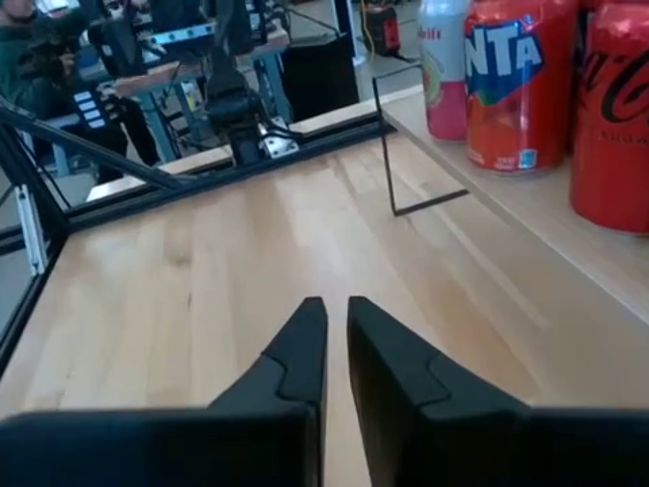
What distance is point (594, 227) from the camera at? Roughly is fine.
Approximately 10 in
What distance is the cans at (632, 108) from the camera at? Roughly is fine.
Approximately 8 in
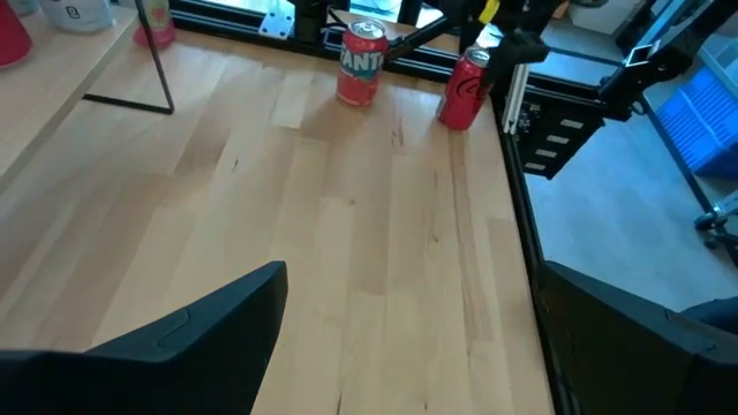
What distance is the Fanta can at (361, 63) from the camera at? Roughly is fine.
Approximately 21 in
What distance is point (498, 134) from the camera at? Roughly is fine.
Approximately 25 in
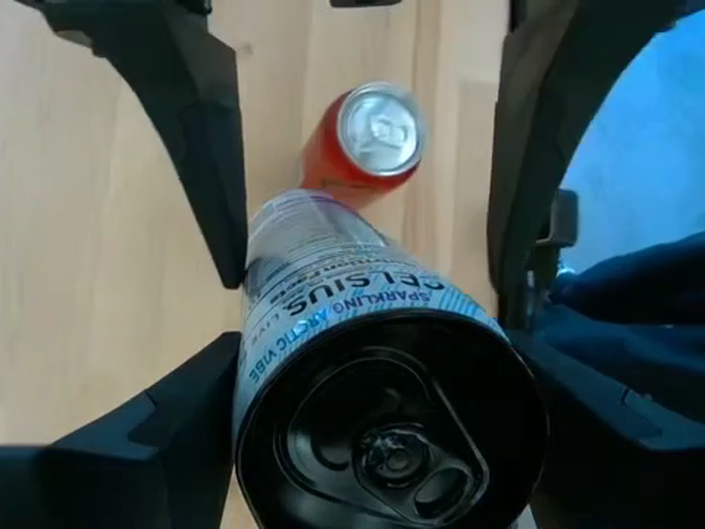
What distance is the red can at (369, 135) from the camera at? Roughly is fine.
Approximately 11 in
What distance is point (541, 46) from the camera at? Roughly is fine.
Approximately 4 in
